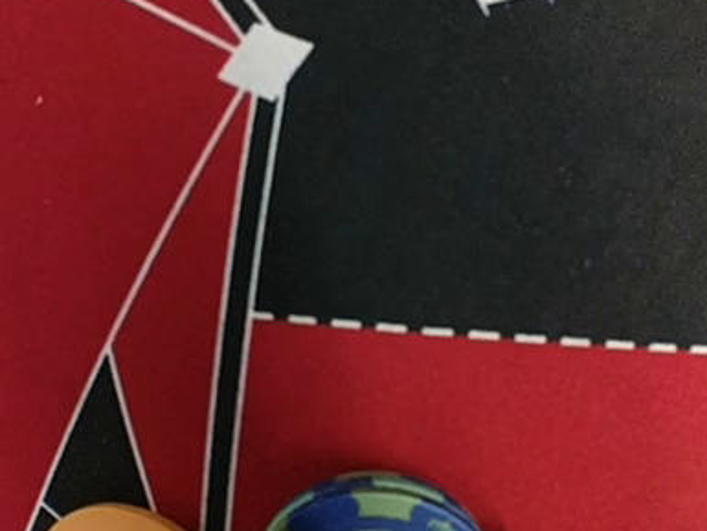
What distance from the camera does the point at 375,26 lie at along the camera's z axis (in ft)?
0.33

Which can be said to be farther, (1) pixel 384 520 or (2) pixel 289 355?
(2) pixel 289 355

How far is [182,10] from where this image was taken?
0.357 feet

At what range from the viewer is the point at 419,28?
0.10m

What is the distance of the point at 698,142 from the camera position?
92mm

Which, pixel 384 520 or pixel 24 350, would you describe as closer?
pixel 384 520

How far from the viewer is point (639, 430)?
9.3cm

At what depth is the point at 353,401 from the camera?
10.2cm

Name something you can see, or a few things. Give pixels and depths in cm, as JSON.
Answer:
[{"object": "mat", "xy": [500, 168], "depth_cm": 9.8}]

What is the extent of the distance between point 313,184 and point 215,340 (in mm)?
32

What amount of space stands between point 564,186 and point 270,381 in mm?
59

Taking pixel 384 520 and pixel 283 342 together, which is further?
pixel 283 342

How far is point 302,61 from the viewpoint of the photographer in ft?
0.34

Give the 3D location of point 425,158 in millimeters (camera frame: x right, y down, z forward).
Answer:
(12, -18, 100)

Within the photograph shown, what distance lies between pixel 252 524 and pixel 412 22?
0.09 meters

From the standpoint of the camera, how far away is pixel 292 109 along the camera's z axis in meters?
0.10

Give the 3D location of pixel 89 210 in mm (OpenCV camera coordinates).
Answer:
(-51, -11, 112)

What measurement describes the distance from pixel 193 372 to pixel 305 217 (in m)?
0.03
